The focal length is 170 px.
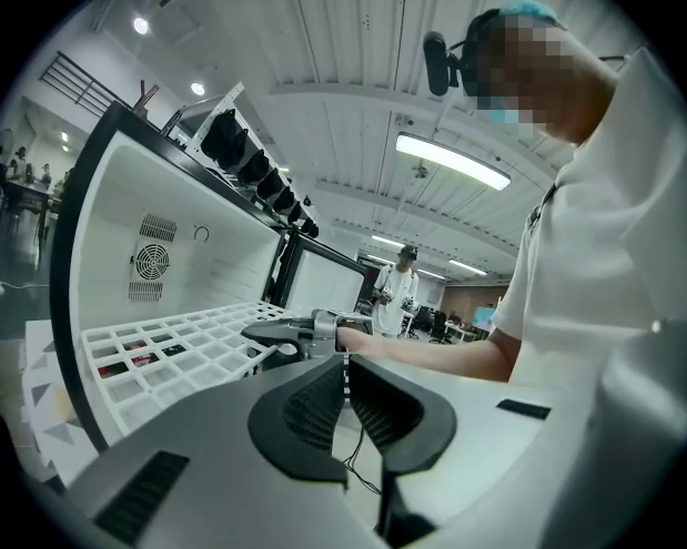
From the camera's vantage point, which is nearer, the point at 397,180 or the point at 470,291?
the point at 397,180

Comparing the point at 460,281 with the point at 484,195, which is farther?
the point at 460,281

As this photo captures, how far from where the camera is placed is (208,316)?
0.224 metres

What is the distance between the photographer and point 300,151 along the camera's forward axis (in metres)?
2.209

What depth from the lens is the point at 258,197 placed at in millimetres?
1204

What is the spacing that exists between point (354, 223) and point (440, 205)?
2223mm

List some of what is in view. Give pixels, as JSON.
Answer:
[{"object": "shelf", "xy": [170, 351]}]

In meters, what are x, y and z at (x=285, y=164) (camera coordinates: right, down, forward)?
(-0.985, -1.881, 2.497)

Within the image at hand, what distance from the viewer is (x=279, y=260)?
1.399ft

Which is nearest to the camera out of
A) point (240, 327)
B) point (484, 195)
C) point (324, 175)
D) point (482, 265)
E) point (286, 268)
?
point (240, 327)

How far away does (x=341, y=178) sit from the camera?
109.68 inches

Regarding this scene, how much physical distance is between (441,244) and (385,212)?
5.890ft

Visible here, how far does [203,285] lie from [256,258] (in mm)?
197

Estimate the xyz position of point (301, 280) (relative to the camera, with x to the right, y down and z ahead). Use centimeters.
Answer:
(-11.5, 1.5, 44.9)

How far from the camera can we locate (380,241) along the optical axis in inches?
163.40

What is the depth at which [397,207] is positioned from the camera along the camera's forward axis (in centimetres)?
276.8

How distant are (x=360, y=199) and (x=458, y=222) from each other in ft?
6.520

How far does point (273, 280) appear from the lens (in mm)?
421
